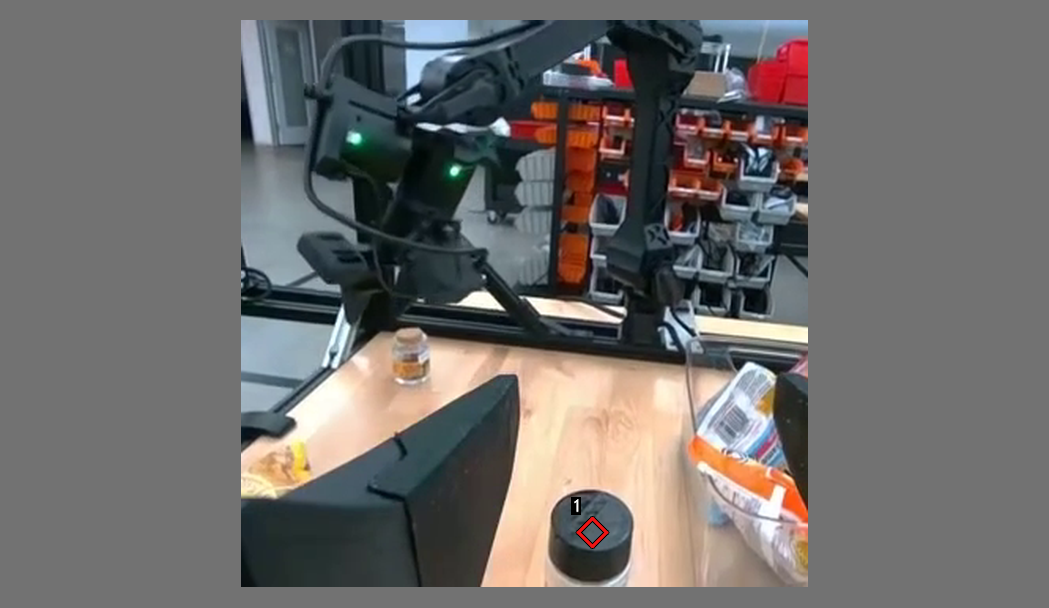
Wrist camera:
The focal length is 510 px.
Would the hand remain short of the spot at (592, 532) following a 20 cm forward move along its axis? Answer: Nope
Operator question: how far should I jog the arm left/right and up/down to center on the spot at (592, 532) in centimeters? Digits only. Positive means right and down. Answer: -1.4, +14.4
